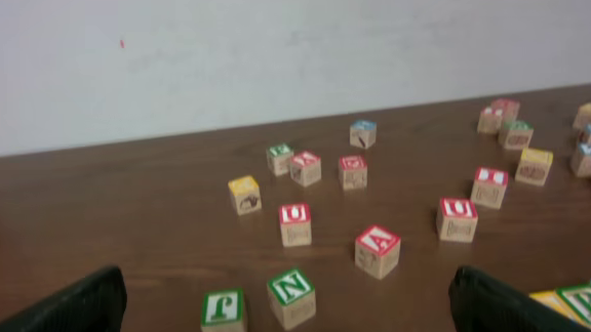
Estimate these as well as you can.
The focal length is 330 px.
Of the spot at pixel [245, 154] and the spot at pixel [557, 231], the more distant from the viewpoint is the spot at pixel [245, 154].
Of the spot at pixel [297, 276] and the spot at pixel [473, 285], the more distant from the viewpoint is the spot at pixel [297, 276].
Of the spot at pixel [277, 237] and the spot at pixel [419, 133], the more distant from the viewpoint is the spot at pixel [419, 133].
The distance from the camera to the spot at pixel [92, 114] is 57 centimeters.
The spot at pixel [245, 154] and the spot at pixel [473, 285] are 46 centimeters apart.
